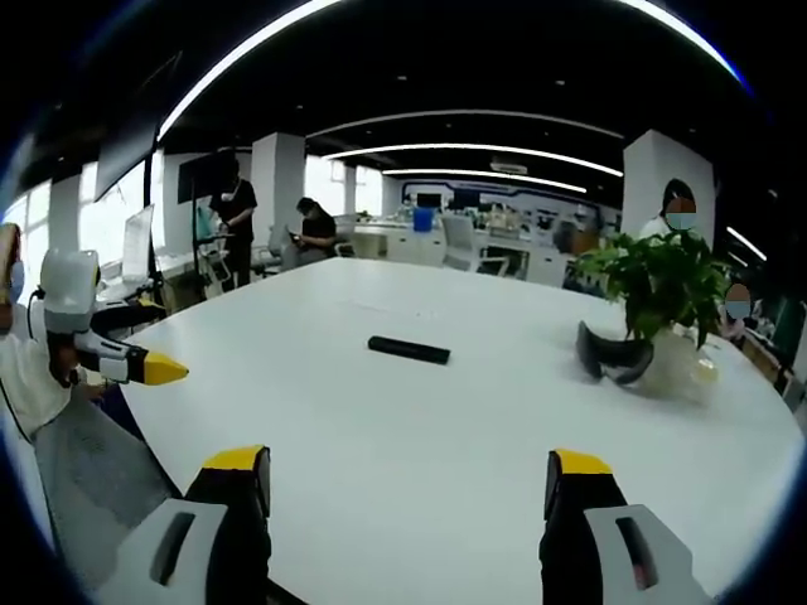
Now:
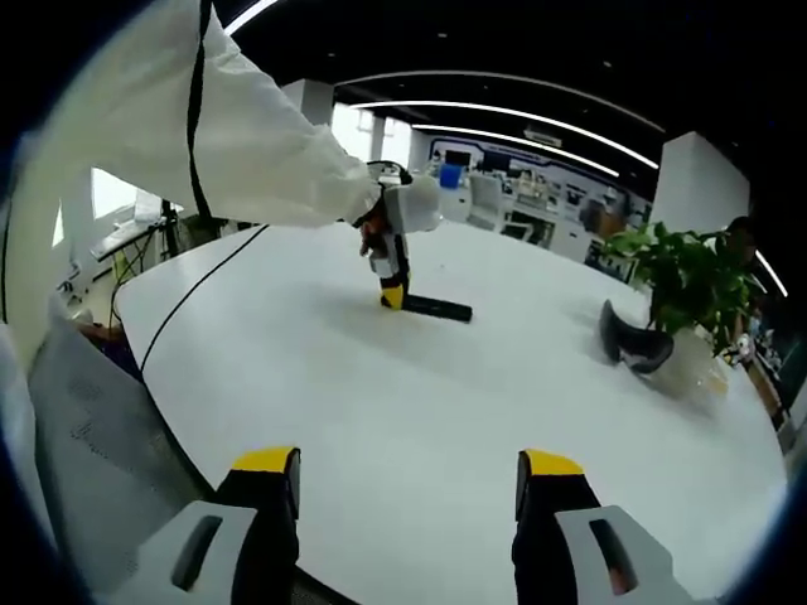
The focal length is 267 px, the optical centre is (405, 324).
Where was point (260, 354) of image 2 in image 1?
[253, 411]
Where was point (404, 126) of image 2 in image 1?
[375, 174]
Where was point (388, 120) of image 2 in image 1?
[360, 169]
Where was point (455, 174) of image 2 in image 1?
[428, 217]
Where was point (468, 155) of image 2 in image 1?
[439, 196]
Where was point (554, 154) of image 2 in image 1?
[521, 182]
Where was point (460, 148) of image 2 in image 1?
[431, 189]
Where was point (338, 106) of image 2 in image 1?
[310, 158]
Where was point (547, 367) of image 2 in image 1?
[528, 395]
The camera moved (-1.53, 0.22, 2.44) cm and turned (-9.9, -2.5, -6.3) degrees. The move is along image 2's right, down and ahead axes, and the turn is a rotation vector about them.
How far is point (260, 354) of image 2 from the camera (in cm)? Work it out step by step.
Match in image 1: (253, 411)
Lens distortion: too large to triangulate
Depth by eye ≈ 30.2 cm
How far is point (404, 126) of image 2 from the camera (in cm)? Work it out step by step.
Match in image 1: (375, 174)
Lens distortion: too large to triangulate
Depth by eye ≈ 442.7 cm
